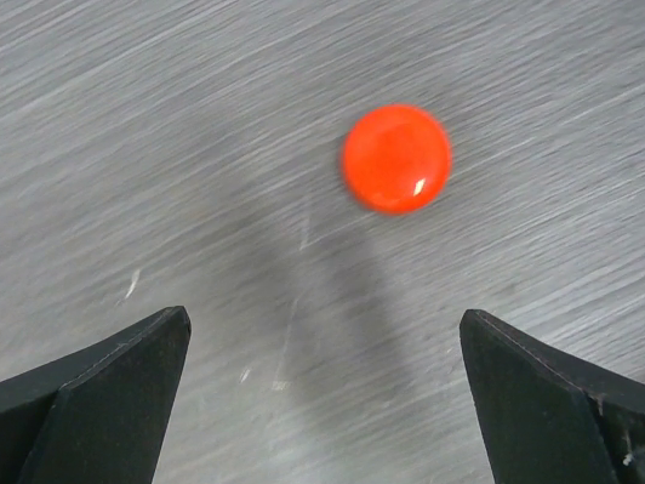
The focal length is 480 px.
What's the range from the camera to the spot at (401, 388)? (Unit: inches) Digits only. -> 8.8
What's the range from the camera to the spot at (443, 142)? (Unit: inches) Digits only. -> 8.3
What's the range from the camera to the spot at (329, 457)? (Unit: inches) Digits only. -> 8.9
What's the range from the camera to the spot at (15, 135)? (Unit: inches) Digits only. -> 9.7
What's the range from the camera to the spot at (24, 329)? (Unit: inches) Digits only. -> 9.4
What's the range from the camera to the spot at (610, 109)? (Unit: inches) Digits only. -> 8.9
